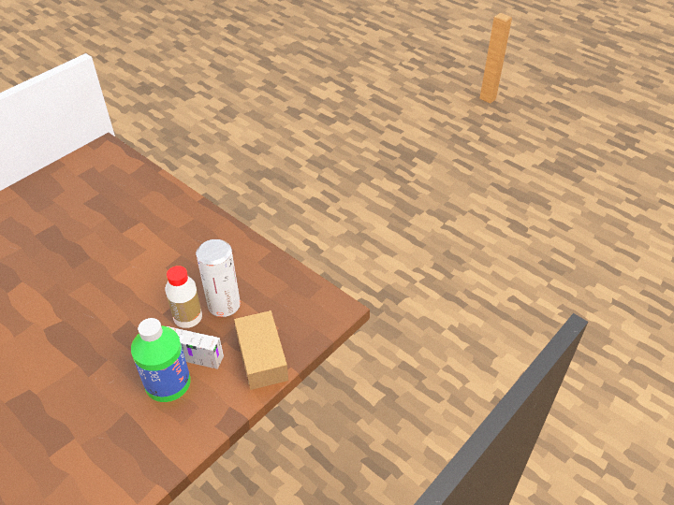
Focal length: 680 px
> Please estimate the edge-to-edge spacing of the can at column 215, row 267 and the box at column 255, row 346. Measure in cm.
Approx. 3.9 cm
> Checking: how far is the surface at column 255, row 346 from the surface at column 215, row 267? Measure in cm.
Approx. 13.1 cm
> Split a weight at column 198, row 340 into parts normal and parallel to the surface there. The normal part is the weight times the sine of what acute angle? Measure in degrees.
Approx. 90°
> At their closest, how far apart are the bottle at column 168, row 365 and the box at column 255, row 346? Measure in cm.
Approx. 8.2 cm
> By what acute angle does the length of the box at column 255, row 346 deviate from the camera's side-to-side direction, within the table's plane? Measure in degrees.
Approx. 73°
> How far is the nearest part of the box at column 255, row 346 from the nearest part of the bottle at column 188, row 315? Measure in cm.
Approx. 6.8 cm
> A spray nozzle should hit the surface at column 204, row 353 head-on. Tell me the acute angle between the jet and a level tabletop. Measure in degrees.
Approx. 1°
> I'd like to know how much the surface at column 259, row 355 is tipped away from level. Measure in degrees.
Approx. 0°
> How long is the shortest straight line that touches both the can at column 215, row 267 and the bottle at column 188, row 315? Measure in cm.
Approx. 1.1 cm
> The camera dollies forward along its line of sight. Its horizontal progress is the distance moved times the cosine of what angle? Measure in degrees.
Approx. 47°
